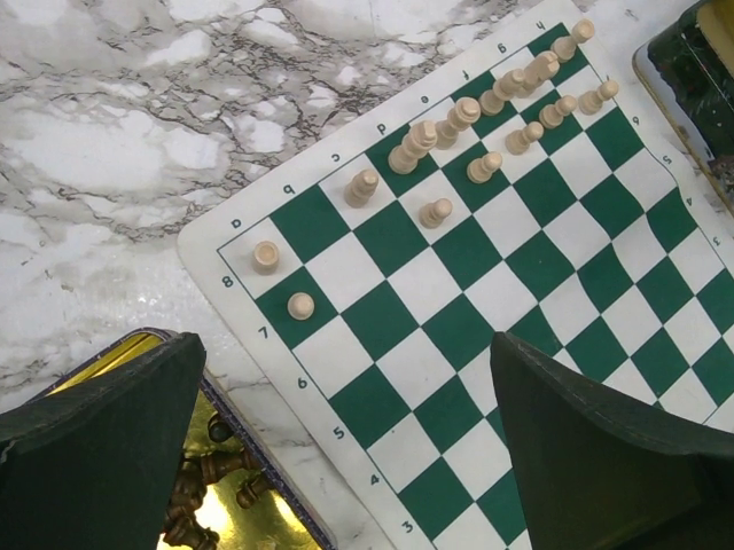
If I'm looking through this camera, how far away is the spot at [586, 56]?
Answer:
36.5cm.
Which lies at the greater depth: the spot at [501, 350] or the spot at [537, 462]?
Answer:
The spot at [501, 350].
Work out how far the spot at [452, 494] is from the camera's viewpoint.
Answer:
30.6cm.
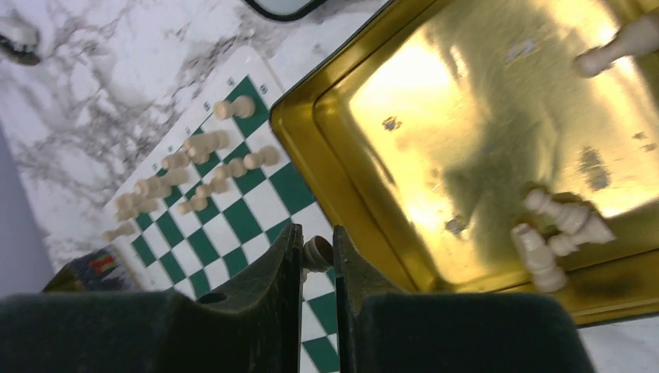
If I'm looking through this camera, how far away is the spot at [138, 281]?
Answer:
44.8cm.
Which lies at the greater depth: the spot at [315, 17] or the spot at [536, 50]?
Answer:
The spot at [315, 17].
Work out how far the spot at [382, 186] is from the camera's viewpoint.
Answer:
23.1cm.
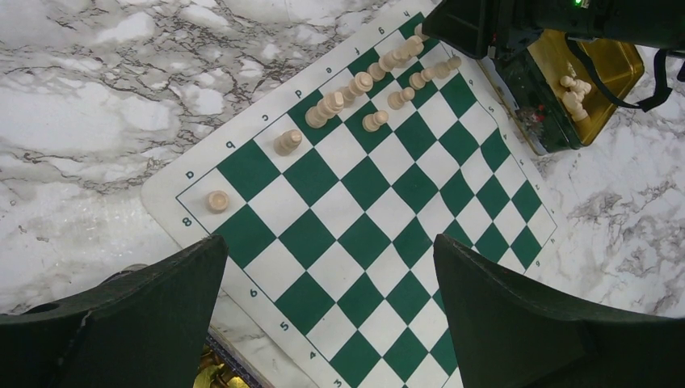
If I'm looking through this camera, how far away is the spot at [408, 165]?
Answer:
34.0cm.
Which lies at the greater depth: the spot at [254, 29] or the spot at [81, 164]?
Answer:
The spot at [254, 29].
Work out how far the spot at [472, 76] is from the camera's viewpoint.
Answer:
38.1cm.
